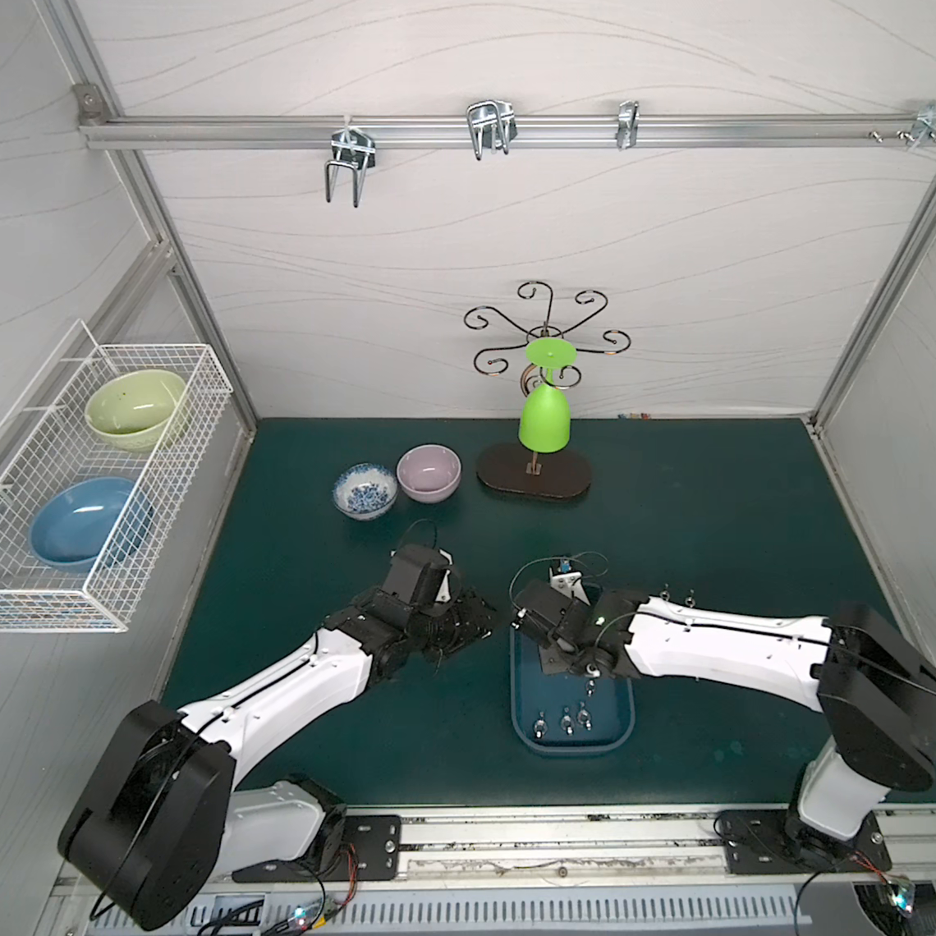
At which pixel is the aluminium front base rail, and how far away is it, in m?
(688, 841), 0.772 m
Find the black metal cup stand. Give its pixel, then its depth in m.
(543, 464), 1.137 m
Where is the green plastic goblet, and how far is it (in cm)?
(545, 410), 92.7 cm
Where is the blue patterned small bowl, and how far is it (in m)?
(362, 493), 1.103 m
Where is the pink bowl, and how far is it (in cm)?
(430, 474), 110.3 cm
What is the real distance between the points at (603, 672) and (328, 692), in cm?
26.6
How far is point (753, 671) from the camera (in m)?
0.51
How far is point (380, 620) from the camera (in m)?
0.65
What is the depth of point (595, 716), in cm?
85.7
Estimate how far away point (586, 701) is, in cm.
86.0
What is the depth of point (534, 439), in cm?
97.2
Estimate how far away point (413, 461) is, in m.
1.09
